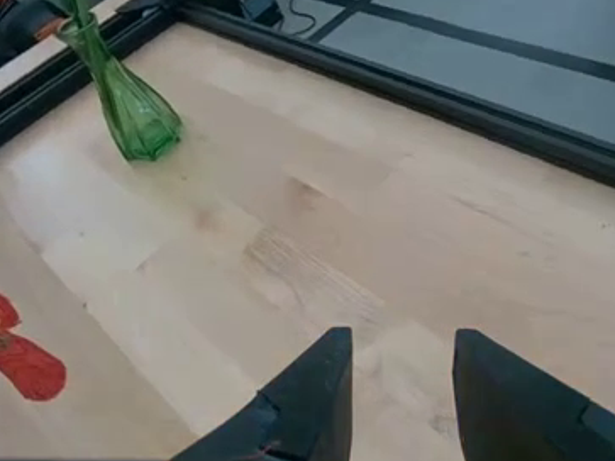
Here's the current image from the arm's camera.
### Where along the depth axis is the green vase seen at (136, 114), counting from the camera, in centimetres? Round it. Write numbers in words.
Fifty-two centimetres.

### Where along the depth axis is the surface at (129, 270), counting from the camera, in centimetres? Round it. Write numbers in words.
Forty-five centimetres.

### Where along the depth axis is the surface at (226, 63), counting from the camera, in centimetres? Round it. Write numbers in words.
Sixty-two centimetres.

### Where along the depth axis is the surface at (153, 417), counting from the camera, in centimetres? Round it. Write numbers in words.
Thirty-six centimetres.

### Where along the depth axis is the surface at (244, 31), counting from the camera, in centimetres? Round it. Write numbers in words.
Sixty-two centimetres.

